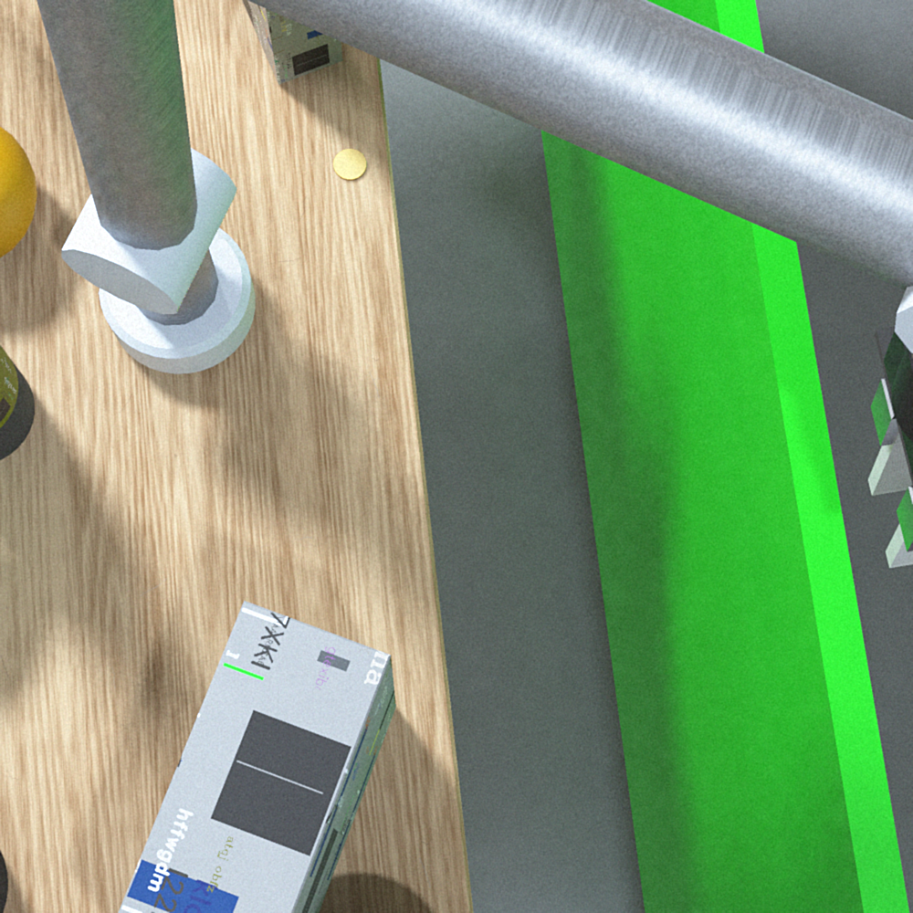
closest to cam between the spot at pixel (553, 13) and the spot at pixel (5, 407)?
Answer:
spot at pixel (553, 13)
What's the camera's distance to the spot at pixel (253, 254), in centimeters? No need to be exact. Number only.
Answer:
93
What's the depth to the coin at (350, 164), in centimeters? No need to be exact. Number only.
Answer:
95
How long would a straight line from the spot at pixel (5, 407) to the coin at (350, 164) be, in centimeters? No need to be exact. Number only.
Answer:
23
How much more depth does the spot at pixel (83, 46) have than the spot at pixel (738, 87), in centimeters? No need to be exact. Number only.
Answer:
9
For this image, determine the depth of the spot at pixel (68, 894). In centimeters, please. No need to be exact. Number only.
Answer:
85
